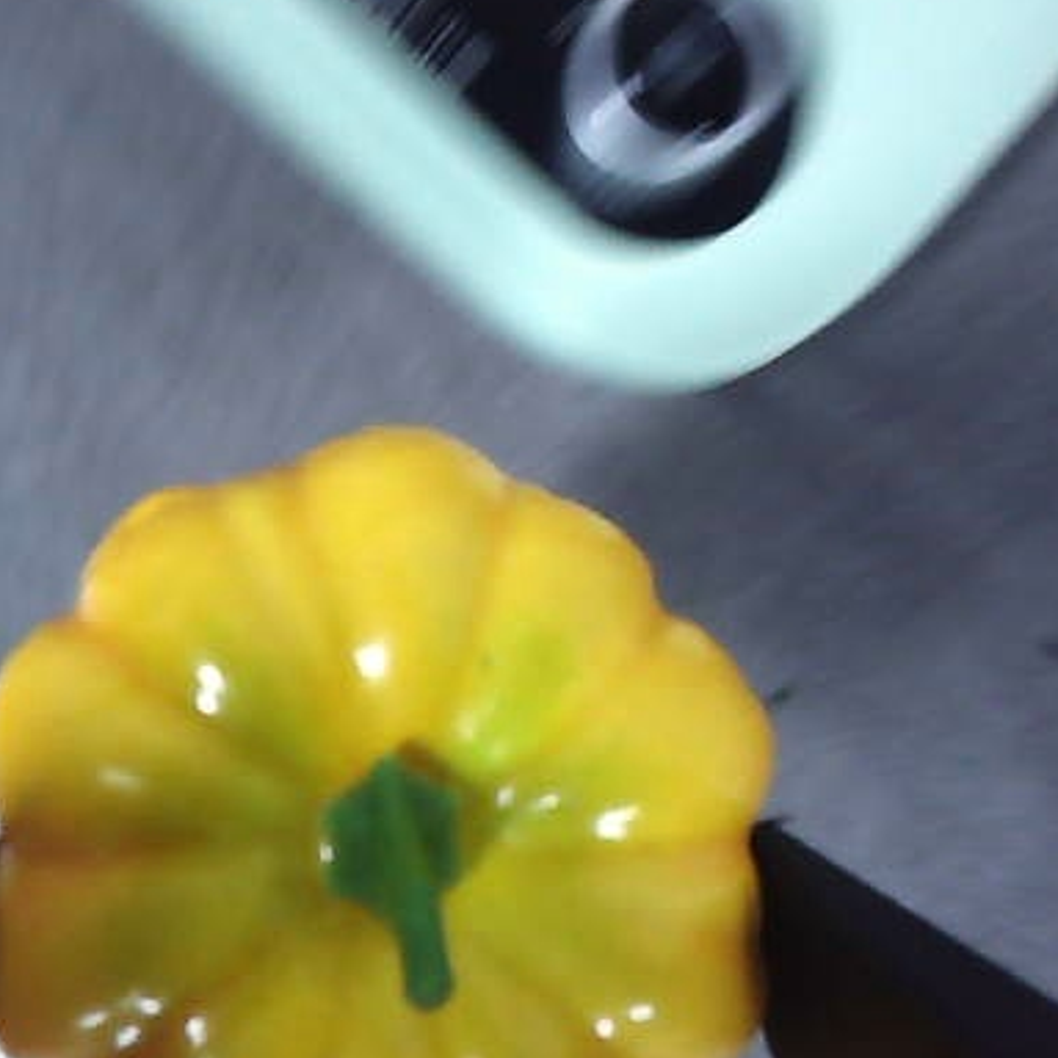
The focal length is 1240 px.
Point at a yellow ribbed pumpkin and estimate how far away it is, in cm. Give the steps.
Position in the image: (377, 841)
Opposite edges: (1, 822), (744, 846)
Span in the image = sqrt((744 - 1)**2 + (846 - 822)**2) = 743 px
Physical span ~ 6.3 cm
Depth = focal length * physical span / span in the image = 1240 * 6.3 / 743 = 10.5 cm
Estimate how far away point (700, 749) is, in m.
0.106
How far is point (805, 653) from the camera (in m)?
0.282
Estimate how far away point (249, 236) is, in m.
0.283
